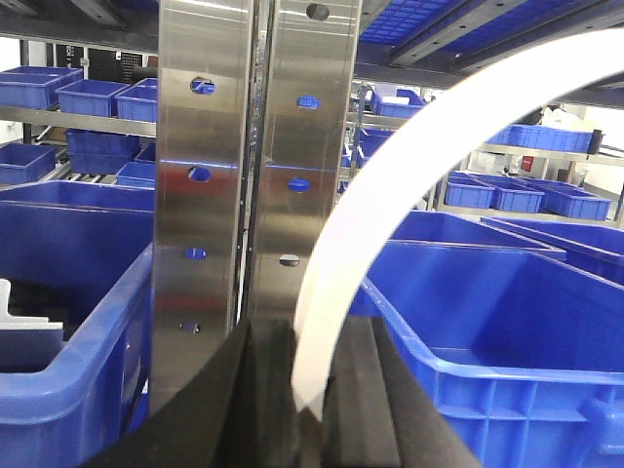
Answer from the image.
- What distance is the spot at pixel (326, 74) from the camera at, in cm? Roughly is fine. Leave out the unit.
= 28
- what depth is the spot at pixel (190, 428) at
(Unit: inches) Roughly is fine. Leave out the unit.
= 3
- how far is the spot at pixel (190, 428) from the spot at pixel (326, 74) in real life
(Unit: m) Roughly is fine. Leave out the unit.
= 0.23
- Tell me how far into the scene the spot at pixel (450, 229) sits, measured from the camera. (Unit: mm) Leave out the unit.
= 968
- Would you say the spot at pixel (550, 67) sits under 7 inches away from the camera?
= yes
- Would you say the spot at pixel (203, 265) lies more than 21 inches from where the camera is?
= no
